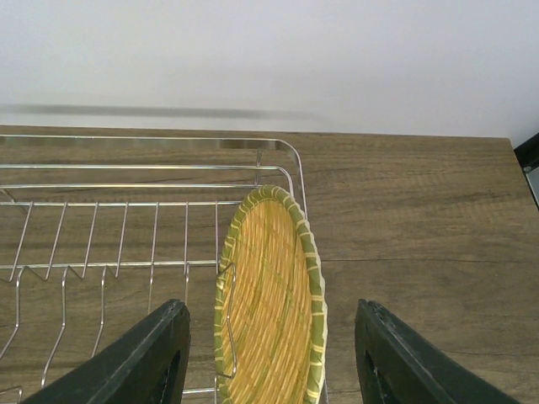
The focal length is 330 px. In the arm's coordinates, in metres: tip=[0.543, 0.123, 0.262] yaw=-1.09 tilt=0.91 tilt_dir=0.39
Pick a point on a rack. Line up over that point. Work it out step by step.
Rack: pixel (104, 214)
Where the gripper would land: (243, 353)
Error right in the picture ≈ -0.154 m
Error up in the picture ≈ 0.133 m
Picture right, in the arm's axes = (cos(yaw), sin(yaw)) = (cos(-1.09), sin(-1.09)) = (0.462, -0.887)
Picture up, in the arm's axes = (-sin(yaw), cos(yaw)) = (0.887, 0.462)
Move = error right × picture right + error up × picture up = -0.154 × (0.462, -0.887) + 0.133 × (0.887, 0.462) = (0.047, 0.198) m
Target = tip + move = (0.543, 0.123) + (0.047, 0.198) = (0.590, 0.321) m
Distance to move = √(0.047² + 0.198²) = 0.204 m
Lined up before moving (within 0.02 m)? 0.204 ≥ 0.02, so no
